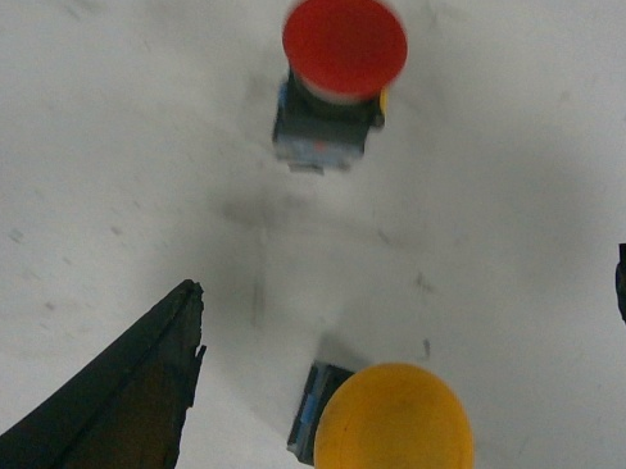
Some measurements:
If I want the jaws centered on the yellow button at [388, 418] vertically in the wrist view, how far up or down do I go? Answer in a sentence.
Answer:
Jog 4 centimetres down.
Find the distance between the yellow button at [388, 418] and the camera. Tell me briefly.
Answer:
Roughly 12 centimetres.
